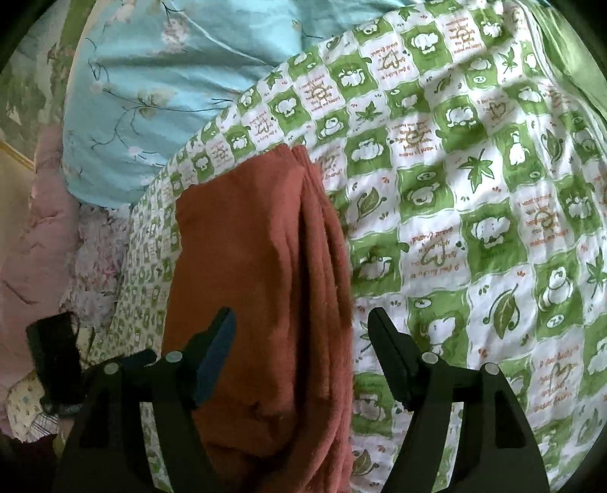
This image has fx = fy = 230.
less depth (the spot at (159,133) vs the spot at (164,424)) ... The spot at (164,424).
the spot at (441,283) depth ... 116 mm.
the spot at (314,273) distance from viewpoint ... 137 mm.
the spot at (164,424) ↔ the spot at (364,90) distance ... 260 mm.
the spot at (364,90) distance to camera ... 179 mm.
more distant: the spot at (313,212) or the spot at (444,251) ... The spot at (313,212).
